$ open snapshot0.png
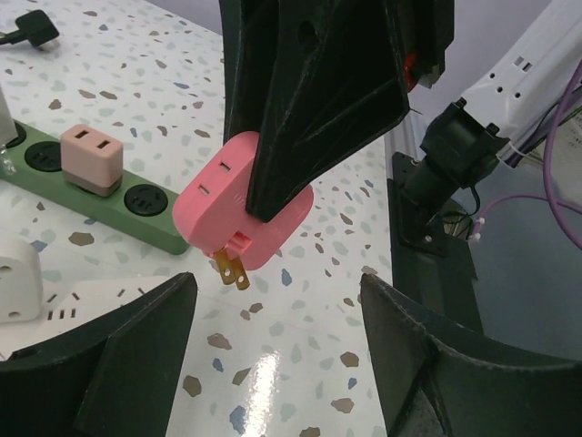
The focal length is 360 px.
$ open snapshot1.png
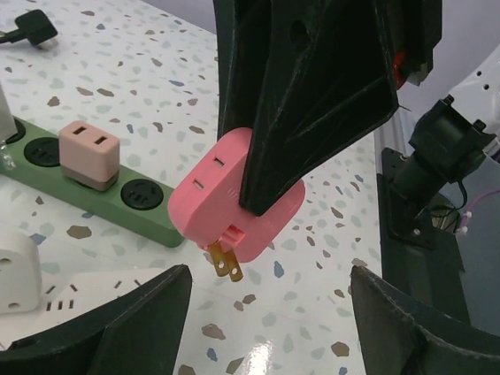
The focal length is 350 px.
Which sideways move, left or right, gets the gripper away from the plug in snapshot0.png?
right
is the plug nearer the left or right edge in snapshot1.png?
left
